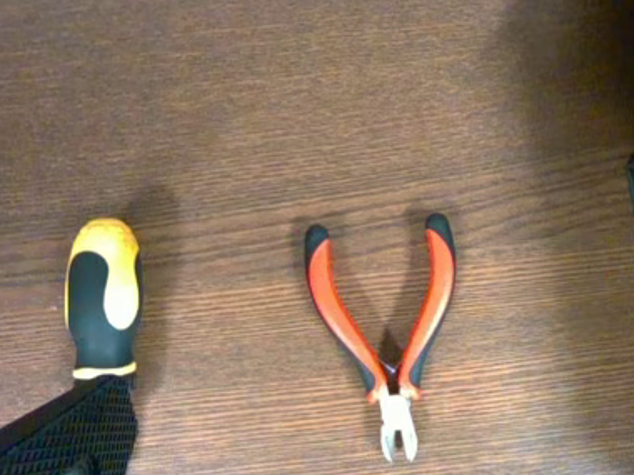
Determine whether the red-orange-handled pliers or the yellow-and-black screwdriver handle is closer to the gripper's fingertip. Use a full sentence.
Looking at the red-orange-handled pliers and the yellow-and-black screwdriver handle, the one closer to the robot's fingers is the red-orange-handled pliers.
